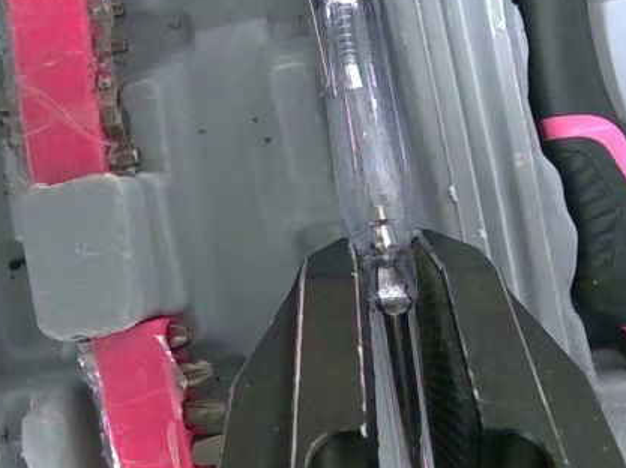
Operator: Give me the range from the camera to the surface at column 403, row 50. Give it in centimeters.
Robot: Approx. 10.7 centimeters
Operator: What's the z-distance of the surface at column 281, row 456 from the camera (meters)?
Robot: Approx. 0.057 meters
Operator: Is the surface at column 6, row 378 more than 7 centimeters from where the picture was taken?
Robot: Yep
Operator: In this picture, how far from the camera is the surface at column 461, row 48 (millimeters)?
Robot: Approx. 104 millimeters
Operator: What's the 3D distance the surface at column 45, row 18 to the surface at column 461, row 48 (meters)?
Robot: Approx. 0.080 meters
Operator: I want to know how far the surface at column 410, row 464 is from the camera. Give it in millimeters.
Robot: Approx. 92 millimeters
